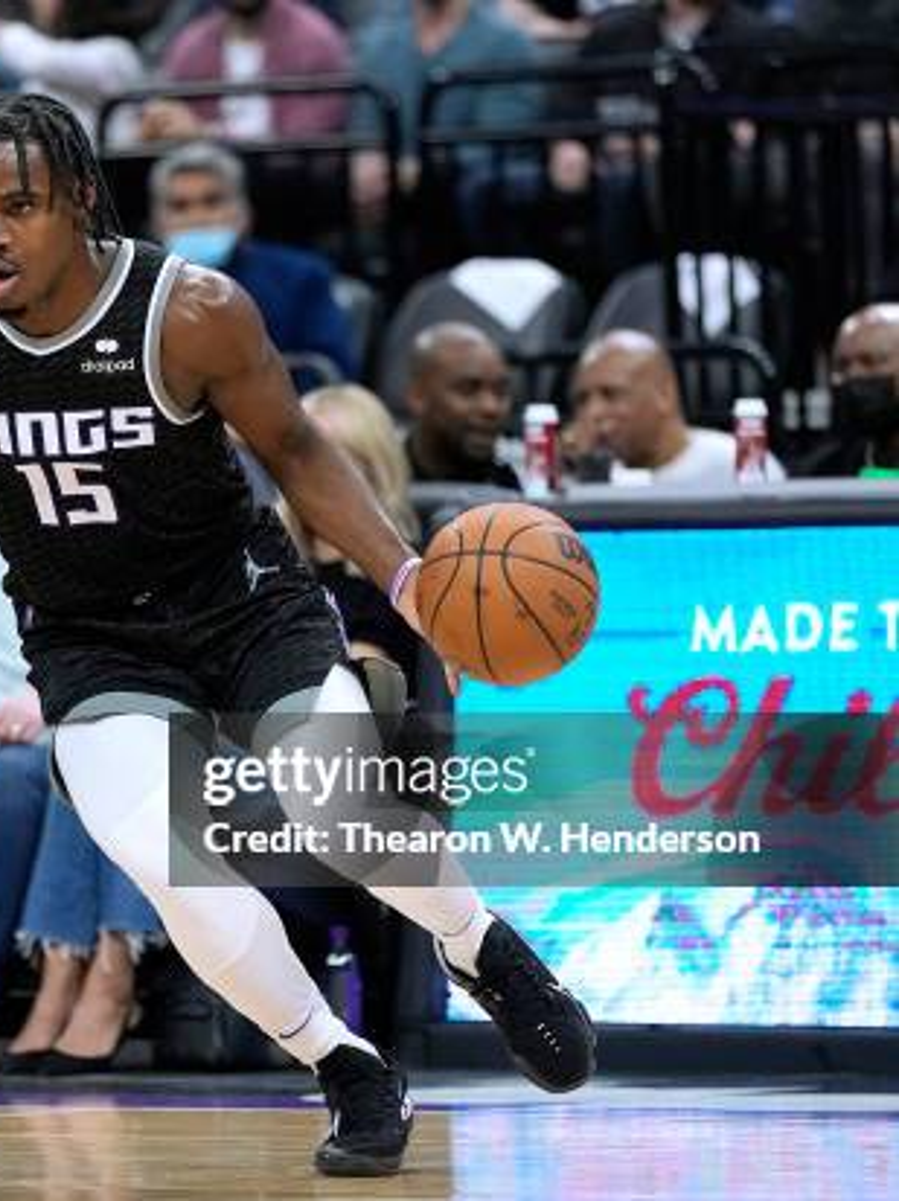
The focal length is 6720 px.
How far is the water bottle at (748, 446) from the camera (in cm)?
1641.7
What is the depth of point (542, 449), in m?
16.707
